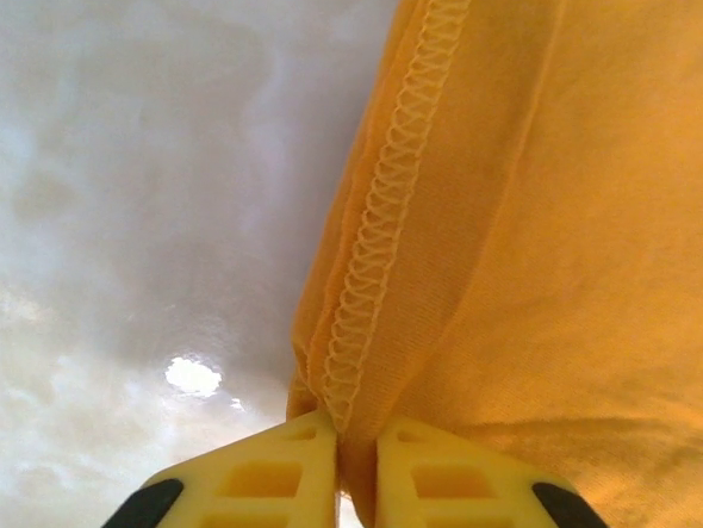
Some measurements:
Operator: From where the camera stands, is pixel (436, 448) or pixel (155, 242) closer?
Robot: Pixel (436, 448)
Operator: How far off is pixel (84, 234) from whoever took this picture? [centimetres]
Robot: 10.3 centimetres
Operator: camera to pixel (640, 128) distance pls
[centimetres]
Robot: 9.9 centimetres
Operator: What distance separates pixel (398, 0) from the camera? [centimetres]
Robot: 9.3 centimetres
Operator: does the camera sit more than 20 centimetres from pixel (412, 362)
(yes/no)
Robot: No
